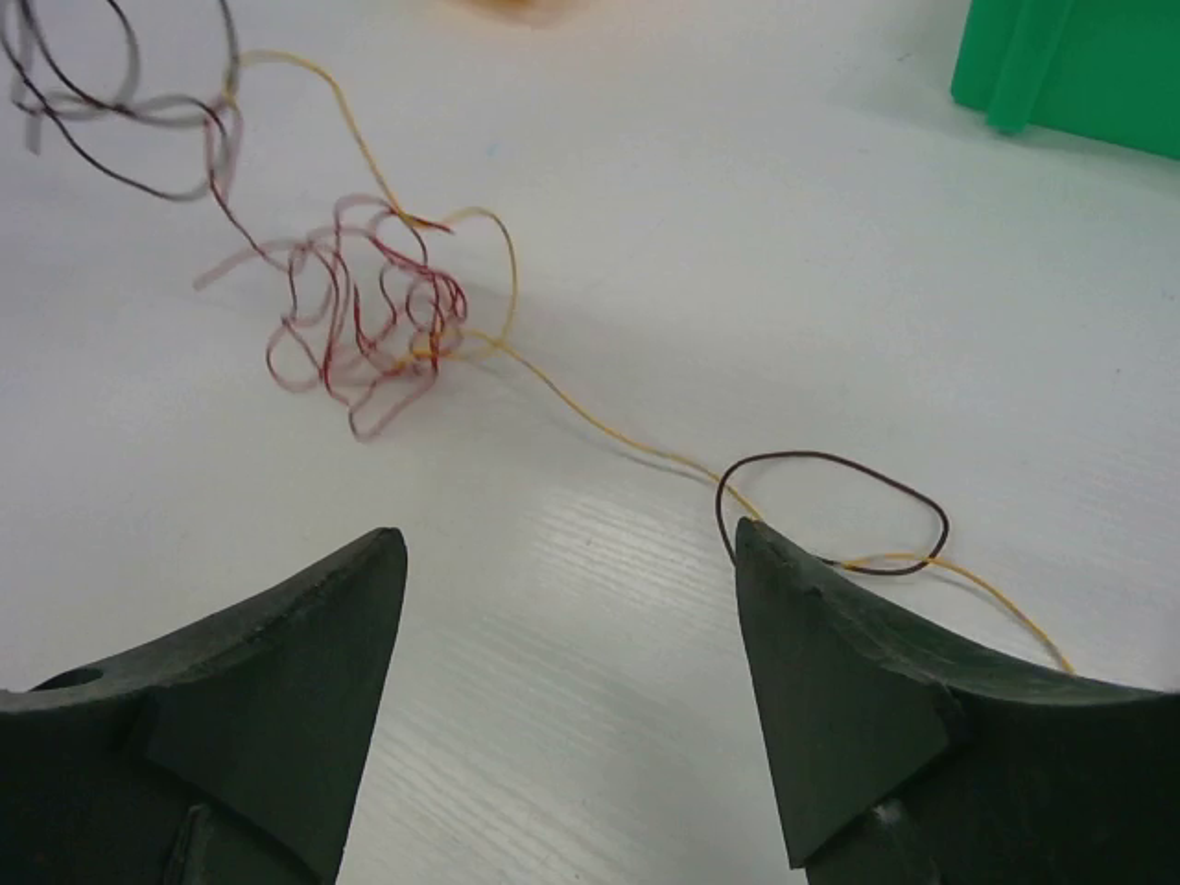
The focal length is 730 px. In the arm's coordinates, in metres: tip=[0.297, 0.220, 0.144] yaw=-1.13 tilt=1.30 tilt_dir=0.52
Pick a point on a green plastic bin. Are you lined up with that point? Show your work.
Green plastic bin: pixel (1072, 65)
Where the gripper would land if it went straight down: (673, 638)
Gap right in the image ≈ 0.158 m
Gap up in the image ≈ 0.180 m
Image right, in the arm's axes = (cos(yaw), sin(yaw)) = (cos(-1.13), sin(-1.13)) = (0.427, -0.904)
Image up, in the arm's axes = (-sin(yaw), cos(yaw)) = (0.904, 0.427)
Move = gap right × image right + gap up × image up = 0.158 × (0.427, -0.904) + 0.180 × (0.904, 0.427) = (0.230, -0.066) m
Target = tip + move = (0.297, 0.220) + (0.230, -0.066) = (0.527, 0.154) m
Distance to move = √(0.230² + (-0.066)²) = 0.239 m
Lined up (within 0.02 m)? 0.239 ≥ 0.02, so no
